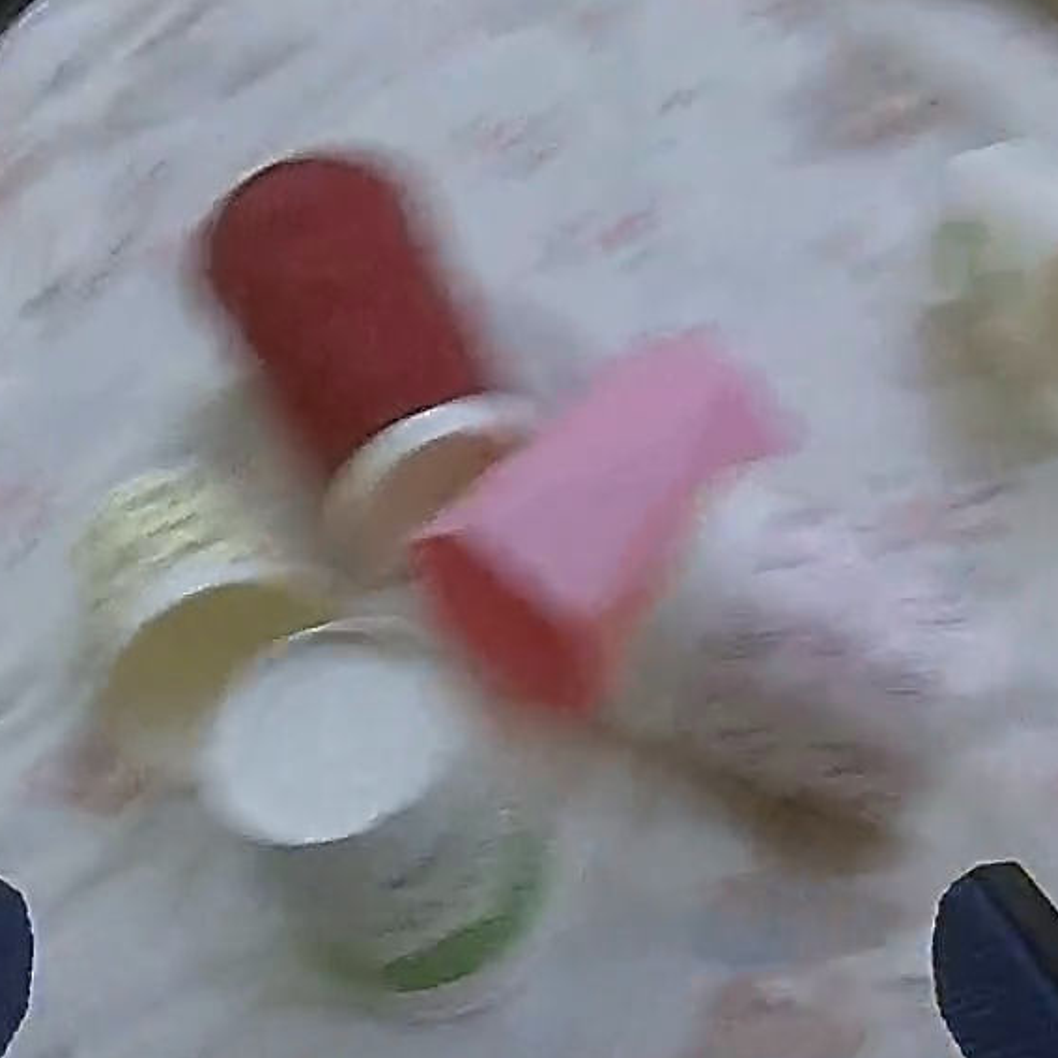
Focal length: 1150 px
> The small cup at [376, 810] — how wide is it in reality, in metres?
0.053 m, roughly.
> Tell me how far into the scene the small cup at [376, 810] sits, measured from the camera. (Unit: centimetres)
The depth is 21.2 cm.
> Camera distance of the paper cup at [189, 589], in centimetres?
Around 27.4 cm.
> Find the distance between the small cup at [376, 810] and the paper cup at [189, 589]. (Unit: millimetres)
My estimate is 89 mm.
